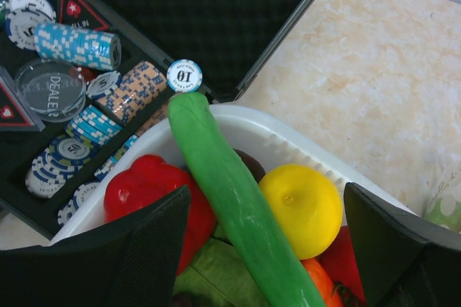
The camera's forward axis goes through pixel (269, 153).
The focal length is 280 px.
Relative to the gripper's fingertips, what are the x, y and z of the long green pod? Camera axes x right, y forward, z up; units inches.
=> (-1.2, 1.2, 0.2)
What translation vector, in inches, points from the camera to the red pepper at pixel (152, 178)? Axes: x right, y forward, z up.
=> (-2.9, 6.9, -0.6)
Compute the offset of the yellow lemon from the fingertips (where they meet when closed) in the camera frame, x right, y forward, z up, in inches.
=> (0.9, 2.2, -0.4)
